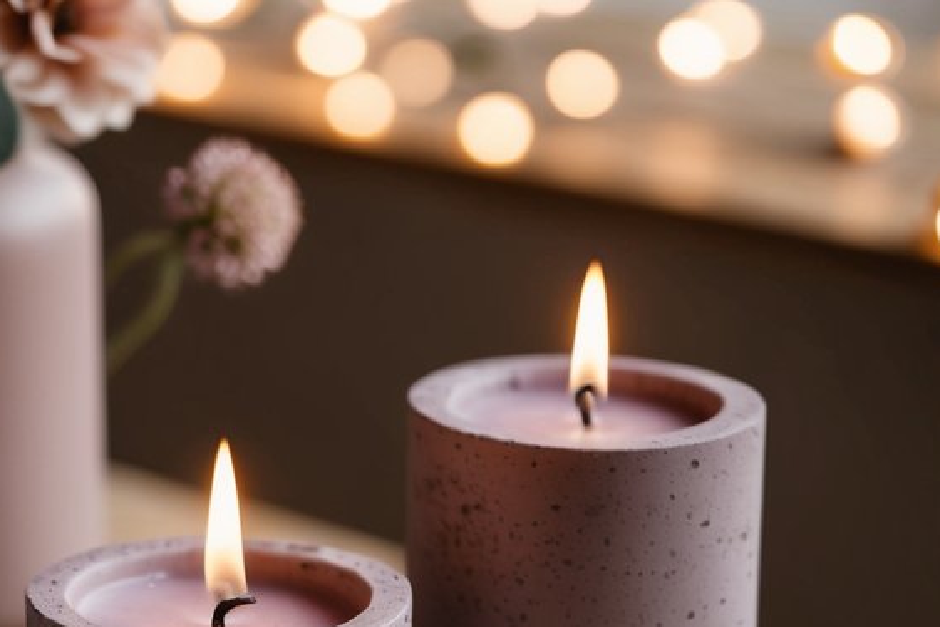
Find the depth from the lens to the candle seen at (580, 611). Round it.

approx. 81cm

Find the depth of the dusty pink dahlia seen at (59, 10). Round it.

approx. 93cm

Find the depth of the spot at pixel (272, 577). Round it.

approx. 81cm

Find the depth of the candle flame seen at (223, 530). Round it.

approx. 78cm

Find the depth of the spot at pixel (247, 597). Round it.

approx. 78cm

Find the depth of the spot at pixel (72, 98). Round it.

approx. 93cm

